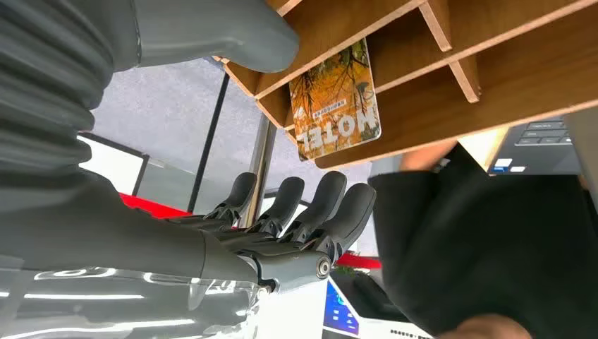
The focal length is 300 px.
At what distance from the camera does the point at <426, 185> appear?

62 centimeters

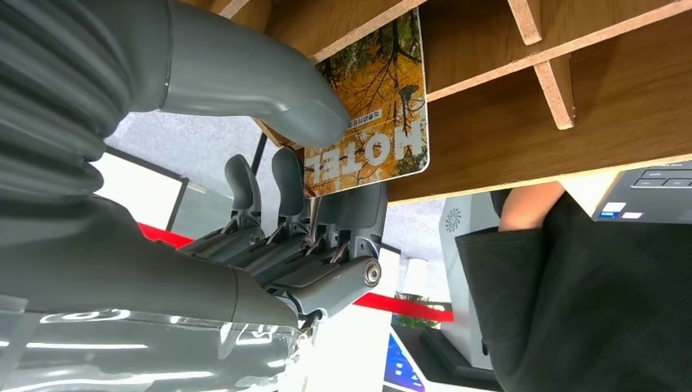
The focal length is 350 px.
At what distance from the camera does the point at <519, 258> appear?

56 centimeters

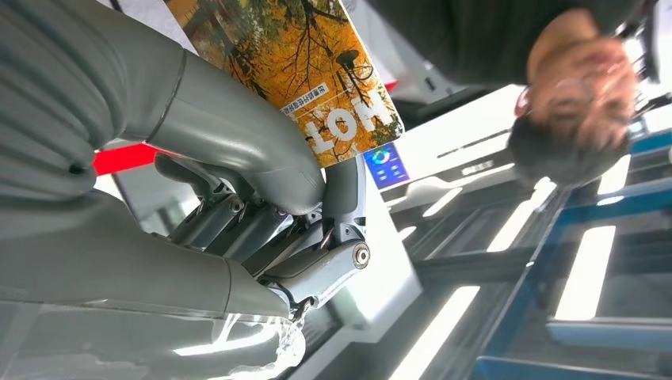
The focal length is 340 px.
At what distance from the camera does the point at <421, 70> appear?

109 centimeters

